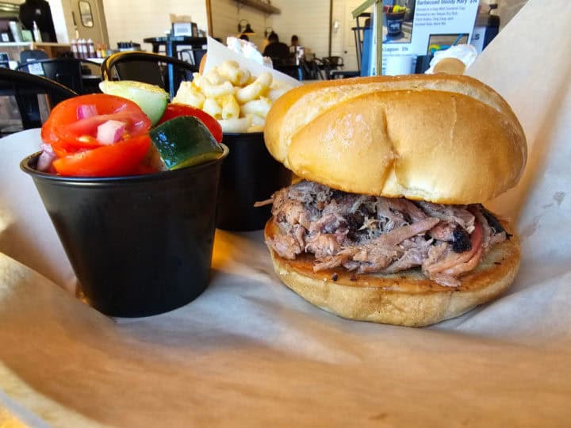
[request] What's the depth to the black sauce cup at (135, 235)? Report lengths in cm.
[reply] 19.4 cm.
[request] depth of the sandwich bun at (400, 136)
Report lengths in cm.
[reply] 19.8 cm.
[request] Find the real distance, not the image one, between the black sauce cup at (135, 235) and the sandwich bun at (400, 136). Report lengths in cm.
[reply] 11.4 cm.
[request] What's the distance between the bottom bun at (397, 288) and the tomato slice at (87, 127)? Report lengths in cm.
[reply] 13.8 cm.
[request] Where along the depth axis is the tomato slice at (87, 127), counting from the camera? Report lengths in cm.
[reply] 17.9 cm.
[request] Give the 3D distance separating the brisket sandwich at (395, 196) and the spot at (346, 217). Report lengths in cm.
[reply] 2.9 cm.
[request] From this vantage point, how far off is the spot at (413, 157)? Report lengths in cm.
[reply] 19.7 cm.
[request] I need to know which is nearer the camera, the spot at (140, 123) or the spot at (346, 217).
[reply] The spot at (140, 123).
